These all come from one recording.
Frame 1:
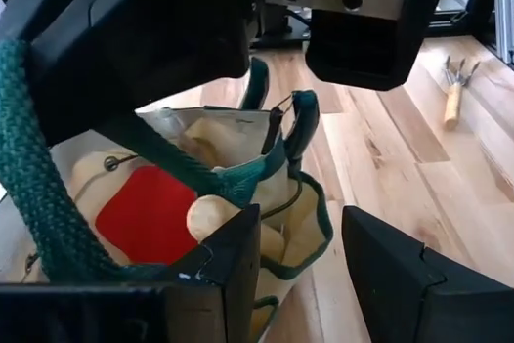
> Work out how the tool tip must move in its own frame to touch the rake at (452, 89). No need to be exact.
Head 9 inches to the right, 0 inches up and 14 inches forward.
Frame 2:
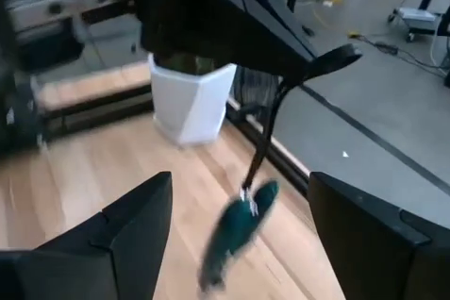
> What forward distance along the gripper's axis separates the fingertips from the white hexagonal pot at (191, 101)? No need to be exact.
About 13 inches.
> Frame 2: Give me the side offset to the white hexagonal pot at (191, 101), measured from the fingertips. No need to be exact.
2 inches to the left, more or less.
